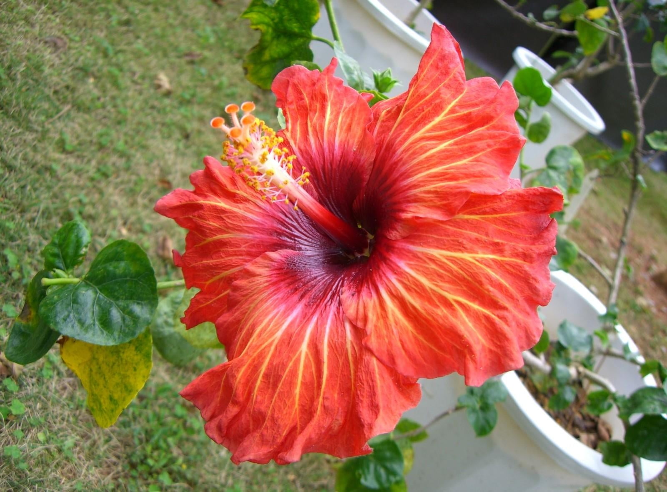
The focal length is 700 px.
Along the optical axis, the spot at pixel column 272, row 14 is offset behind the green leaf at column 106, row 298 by 0.058 m.
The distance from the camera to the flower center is 0.251 m.
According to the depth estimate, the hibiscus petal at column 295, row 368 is 0.227 m from the camera.
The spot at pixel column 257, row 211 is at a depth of 0.263 m.
